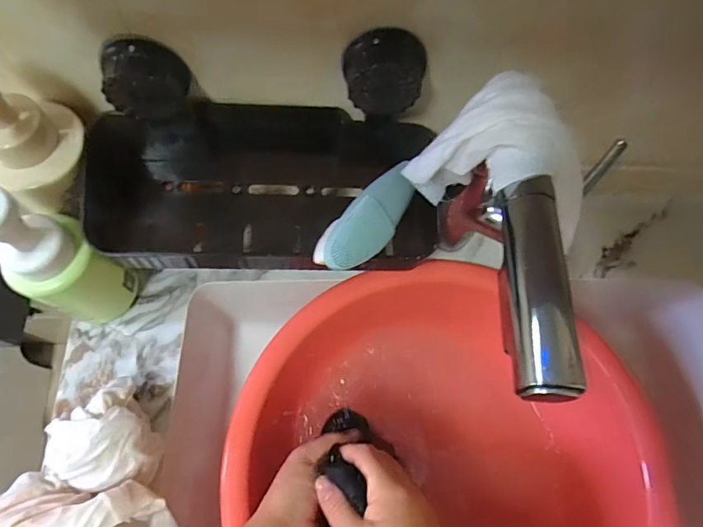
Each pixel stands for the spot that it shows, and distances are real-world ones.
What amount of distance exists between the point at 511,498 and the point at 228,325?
0.335m

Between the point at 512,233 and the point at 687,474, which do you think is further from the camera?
the point at 687,474

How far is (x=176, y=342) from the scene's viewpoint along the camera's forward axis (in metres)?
0.425

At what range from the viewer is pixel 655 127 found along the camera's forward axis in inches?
26.10

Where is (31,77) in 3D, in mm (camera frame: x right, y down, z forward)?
(-227, -132, 336)

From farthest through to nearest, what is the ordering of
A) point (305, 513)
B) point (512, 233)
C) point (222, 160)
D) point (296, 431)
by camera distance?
1. point (296, 431)
2. point (222, 160)
3. point (305, 513)
4. point (512, 233)

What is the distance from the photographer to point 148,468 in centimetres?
37.1

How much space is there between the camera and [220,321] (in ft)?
1.703

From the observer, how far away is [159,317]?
0.432 meters

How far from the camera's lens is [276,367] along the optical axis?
16.14 inches

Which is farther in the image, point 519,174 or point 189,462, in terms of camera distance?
point 189,462

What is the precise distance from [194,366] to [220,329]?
0.047 m

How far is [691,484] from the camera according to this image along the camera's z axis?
1.545 ft

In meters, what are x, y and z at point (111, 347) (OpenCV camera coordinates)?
(-0.214, 0.074, 0.423)

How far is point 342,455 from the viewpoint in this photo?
1.178 ft

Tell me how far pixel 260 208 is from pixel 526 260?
28.4cm

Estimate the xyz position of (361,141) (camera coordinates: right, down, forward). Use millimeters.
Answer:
(8, -103, 399)

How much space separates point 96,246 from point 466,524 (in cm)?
40.9

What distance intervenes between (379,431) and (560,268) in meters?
0.304

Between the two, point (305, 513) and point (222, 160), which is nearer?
point (305, 513)

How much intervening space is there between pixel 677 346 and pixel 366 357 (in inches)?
12.83

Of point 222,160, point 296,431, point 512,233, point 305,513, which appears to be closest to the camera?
point 512,233

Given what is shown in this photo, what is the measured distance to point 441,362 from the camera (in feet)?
1.622
